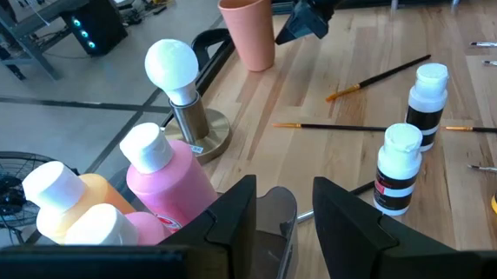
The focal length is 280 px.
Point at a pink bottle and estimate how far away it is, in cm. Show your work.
Pixel: (167, 180)
Endpoints: (138, 196), (190, 149)
Size in the image = √((190 - 138)² + (196 - 149)²) = 70 px
Real size ≈ 4.6 cm
Distance from the camera = focal length · real size / size in the image = 280 · 4.6 / 70 = 18.4 cm
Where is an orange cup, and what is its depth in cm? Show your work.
Pixel: (246, 3)
Endpoints: (229, 31), (272, 27)
Size in the image = √((272 - 229)² + (31 - 27)²) = 43 px
Real size ≈ 7.3 cm
Distance from the camera = focal length · real size / size in the image = 280 · 7.3 / 43 = 47.5 cm
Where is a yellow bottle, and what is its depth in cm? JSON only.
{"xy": [64, 194], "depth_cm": 17.4}
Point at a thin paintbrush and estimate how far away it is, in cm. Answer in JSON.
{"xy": [375, 78], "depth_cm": 42.1}
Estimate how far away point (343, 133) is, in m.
0.367
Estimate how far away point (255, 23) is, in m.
0.450
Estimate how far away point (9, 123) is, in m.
2.447
